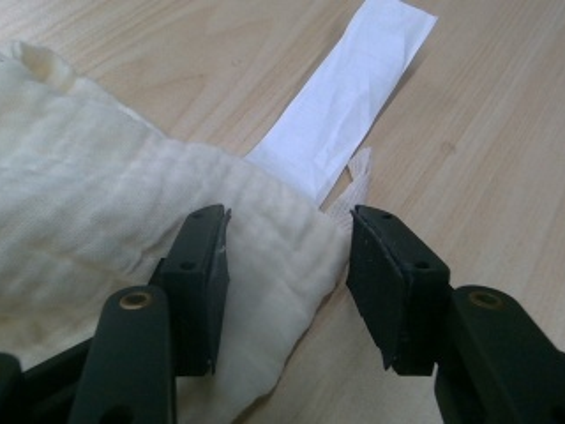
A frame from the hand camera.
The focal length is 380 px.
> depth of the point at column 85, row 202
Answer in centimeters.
8.6 cm, roughly.
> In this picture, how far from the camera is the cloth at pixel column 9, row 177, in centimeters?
The camera is 8.7 cm from the cloth at pixel column 9, row 177.
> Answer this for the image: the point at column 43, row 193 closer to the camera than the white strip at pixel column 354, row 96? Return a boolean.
true
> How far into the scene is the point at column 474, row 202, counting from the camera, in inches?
About 5.5 in from the camera.
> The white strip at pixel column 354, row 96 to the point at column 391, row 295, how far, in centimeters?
Close to 9.2 cm.
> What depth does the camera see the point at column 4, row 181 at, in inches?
Around 3.4 in.
